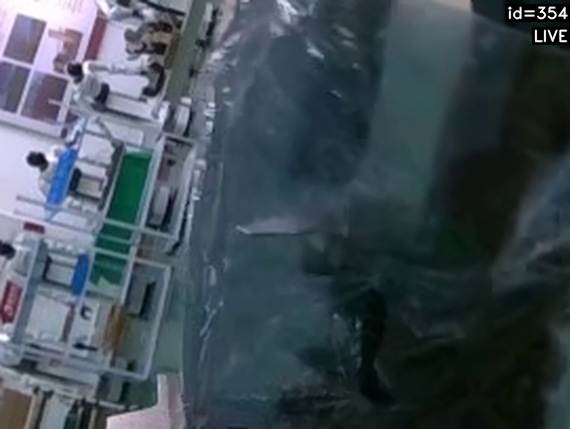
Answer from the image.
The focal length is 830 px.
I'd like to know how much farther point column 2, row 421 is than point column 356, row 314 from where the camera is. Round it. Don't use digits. six hundred sixty centimetres
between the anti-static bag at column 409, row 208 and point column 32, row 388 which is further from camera point column 32, row 388
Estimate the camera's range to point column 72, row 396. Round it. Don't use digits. six hundred seventy-four centimetres
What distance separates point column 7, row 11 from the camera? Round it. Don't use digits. eight hundred twenty-three centimetres
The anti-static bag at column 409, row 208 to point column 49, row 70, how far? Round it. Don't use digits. eight hundred forty-nine centimetres
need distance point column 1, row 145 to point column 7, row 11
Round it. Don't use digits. one hundred forty-nine centimetres
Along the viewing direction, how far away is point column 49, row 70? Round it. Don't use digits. eight hundred nineteen centimetres
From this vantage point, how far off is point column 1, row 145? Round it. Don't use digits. seven hundred ninety-five centimetres
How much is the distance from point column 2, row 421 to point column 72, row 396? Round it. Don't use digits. sixty-five centimetres
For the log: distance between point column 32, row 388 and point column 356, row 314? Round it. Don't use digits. seven hundred twenty-four centimetres
